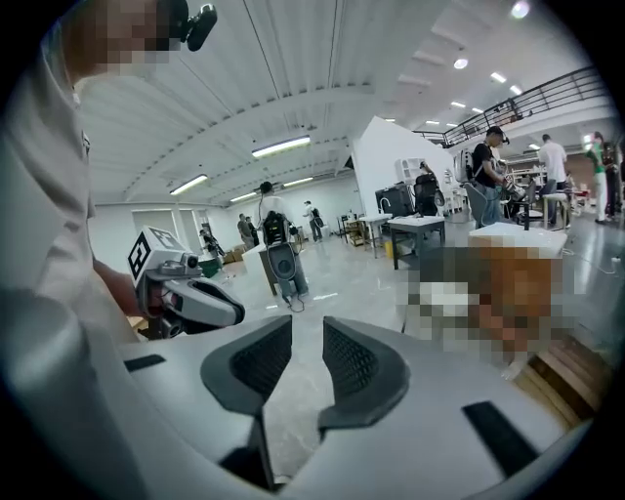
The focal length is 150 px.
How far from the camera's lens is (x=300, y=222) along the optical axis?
17.666 ft

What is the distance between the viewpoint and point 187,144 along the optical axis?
5.866 feet

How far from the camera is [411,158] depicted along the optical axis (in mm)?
3584

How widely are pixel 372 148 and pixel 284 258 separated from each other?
378.9 centimetres

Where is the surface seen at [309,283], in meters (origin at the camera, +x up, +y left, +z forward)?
(-0.635, 0.037, 2.492)

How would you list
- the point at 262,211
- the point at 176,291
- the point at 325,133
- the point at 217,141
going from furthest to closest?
the point at 325,133, the point at 217,141, the point at 262,211, the point at 176,291

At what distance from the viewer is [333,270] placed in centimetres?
280.6

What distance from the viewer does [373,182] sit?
10.821 ft

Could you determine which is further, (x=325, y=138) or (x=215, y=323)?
(x=325, y=138)

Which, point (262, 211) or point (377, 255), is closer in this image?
point (262, 211)

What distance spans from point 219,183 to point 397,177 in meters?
5.400

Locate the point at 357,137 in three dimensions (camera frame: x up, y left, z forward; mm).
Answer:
(2599, -1106, 2944)

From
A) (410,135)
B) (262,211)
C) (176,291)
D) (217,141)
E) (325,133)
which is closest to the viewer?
(176,291)

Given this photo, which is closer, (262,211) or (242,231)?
(262,211)

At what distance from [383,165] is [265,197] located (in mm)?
3522

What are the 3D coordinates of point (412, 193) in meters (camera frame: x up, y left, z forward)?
(1.175, -2.245, 2.796)

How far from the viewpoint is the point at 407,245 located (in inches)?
71.35

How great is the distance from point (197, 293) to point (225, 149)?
357.9 cm

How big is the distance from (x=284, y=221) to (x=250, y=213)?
4.310 meters

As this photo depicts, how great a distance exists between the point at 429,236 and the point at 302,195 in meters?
4.239

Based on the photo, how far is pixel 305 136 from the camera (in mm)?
2441

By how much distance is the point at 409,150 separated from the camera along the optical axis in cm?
362.7

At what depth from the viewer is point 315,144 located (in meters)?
3.475
